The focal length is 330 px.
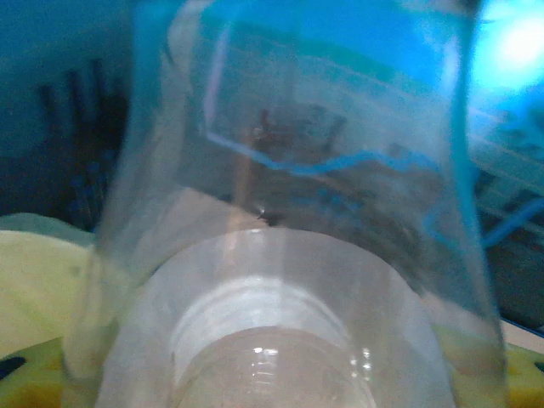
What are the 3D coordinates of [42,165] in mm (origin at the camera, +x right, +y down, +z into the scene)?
(-291, -48, 415)

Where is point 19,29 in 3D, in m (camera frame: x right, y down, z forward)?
(-0.241, -0.166, 0.312)

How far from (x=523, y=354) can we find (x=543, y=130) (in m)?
0.538

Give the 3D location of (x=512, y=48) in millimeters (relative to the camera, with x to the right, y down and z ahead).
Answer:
(303, -195, 412)

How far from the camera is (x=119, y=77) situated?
49.1cm

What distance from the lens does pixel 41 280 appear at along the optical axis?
29.0cm

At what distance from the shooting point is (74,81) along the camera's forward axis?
0.407 meters

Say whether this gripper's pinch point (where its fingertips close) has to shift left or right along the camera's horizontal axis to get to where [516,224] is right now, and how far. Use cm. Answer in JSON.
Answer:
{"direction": "right", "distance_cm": 42.8}

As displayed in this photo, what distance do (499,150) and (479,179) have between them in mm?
59

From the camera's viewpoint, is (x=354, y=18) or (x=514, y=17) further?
(x=514, y=17)

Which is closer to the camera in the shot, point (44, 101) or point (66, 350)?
point (66, 350)

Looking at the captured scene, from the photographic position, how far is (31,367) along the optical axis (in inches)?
2.37

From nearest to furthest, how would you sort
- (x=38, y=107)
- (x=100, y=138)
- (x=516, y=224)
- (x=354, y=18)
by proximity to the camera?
1. (x=354, y=18)
2. (x=38, y=107)
3. (x=100, y=138)
4. (x=516, y=224)

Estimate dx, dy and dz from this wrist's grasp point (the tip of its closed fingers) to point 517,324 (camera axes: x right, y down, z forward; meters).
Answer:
(0.546, 0.235, 0.637)

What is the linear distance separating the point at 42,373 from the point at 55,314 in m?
0.331

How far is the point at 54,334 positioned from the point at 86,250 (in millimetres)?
169

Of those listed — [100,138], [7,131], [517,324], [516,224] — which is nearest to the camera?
[7,131]

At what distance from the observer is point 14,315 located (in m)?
0.316

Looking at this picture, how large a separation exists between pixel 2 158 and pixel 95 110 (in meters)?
0.148

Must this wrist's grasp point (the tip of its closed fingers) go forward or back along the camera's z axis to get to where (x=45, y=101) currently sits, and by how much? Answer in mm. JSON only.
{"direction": "forward", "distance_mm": 284}

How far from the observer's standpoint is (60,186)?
466 millimetres

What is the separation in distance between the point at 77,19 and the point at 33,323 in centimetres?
33.3

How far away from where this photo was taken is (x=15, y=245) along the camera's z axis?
256mm

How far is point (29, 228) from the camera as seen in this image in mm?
253

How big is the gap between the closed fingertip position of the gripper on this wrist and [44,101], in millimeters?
414

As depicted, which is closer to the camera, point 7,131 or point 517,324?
point 7,131

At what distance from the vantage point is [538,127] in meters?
0.464
